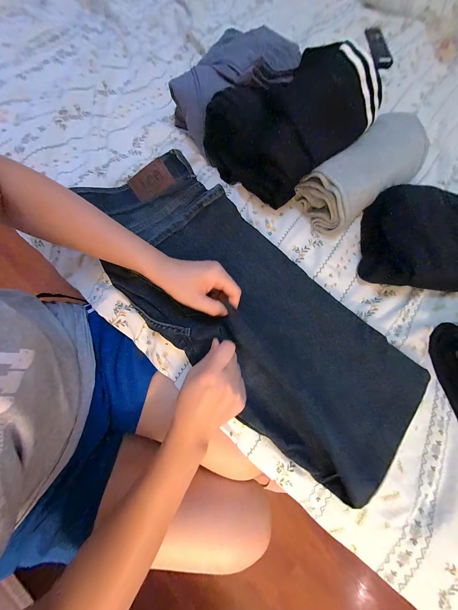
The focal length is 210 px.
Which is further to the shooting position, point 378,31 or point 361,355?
point 378,31

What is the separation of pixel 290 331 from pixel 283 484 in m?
0.22

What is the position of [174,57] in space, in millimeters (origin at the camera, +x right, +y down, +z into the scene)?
(-134, -606, 505)

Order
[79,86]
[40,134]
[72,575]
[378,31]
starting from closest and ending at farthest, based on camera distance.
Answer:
[72,575], [40,134], [79,86], [378,31]

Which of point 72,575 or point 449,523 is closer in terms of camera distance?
point 72,575

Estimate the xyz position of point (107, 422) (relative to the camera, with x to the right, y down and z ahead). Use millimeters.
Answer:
(-198, 191, 334)

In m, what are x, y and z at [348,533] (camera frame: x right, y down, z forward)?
(0.161, 0.309, 0.278)

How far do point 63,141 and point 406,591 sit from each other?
0.88 metres

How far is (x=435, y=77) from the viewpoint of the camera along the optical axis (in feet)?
1.77

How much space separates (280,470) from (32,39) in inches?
39.89

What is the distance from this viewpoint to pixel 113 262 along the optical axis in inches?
11.30

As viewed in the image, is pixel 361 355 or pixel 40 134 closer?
pixel 361 355

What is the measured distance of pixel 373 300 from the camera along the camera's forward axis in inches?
14.28

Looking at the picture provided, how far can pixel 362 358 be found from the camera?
0.31 meters

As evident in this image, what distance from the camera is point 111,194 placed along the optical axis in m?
0.34

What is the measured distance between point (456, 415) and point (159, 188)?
1.938 feet

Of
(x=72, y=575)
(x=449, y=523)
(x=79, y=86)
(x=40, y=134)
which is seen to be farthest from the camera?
(x=79, y=86)

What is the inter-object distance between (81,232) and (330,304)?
37.1 centimetres

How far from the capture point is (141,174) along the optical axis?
347 mm

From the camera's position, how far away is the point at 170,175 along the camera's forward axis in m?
0.35

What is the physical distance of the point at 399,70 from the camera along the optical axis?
21.86 inches

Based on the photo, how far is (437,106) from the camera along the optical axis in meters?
0.51

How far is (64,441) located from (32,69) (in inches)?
29.96
